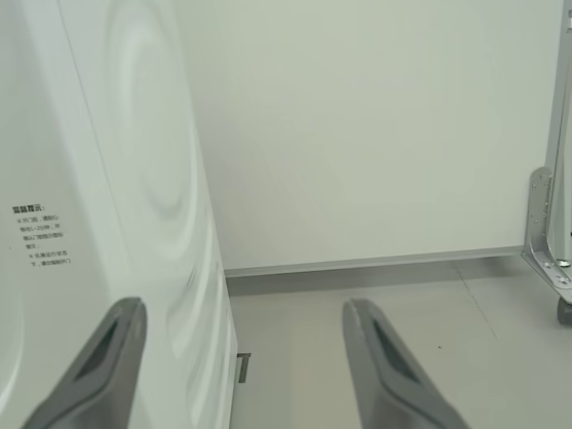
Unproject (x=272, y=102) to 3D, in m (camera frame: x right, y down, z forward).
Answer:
(-0.032, -0.199, 0.955)

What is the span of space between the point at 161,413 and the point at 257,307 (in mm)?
672

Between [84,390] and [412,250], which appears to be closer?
[84,390]

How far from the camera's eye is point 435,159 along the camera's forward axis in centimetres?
99.6

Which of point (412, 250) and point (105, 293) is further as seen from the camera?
point (412, 250)

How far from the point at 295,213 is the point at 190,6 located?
0.408 meters

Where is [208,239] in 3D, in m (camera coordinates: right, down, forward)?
(-0.122, 0.037, 0.764)

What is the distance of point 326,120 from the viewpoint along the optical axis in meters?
0.968

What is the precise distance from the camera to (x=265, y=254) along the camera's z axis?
1.053 m

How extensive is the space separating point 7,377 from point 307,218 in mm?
715

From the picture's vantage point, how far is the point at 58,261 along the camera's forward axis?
1.087ft

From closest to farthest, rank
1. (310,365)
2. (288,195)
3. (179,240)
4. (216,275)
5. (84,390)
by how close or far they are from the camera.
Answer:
(84,390)
(179,240)
(216,275)
(310,365)
(288,195)

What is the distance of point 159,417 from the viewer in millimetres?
406

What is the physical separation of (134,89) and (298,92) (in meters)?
0.515

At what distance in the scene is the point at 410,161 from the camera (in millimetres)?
996

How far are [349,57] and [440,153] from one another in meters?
0.238

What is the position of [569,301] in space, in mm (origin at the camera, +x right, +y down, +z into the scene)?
(475, 149, 900)

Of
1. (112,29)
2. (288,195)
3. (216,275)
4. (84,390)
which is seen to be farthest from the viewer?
(288,195)

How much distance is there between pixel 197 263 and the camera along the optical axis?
2.116 ft

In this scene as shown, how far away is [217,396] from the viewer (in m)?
0.664

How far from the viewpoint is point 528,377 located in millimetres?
809

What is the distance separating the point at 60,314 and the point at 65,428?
0.311 meters

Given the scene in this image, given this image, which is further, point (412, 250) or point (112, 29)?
point (412, 250)
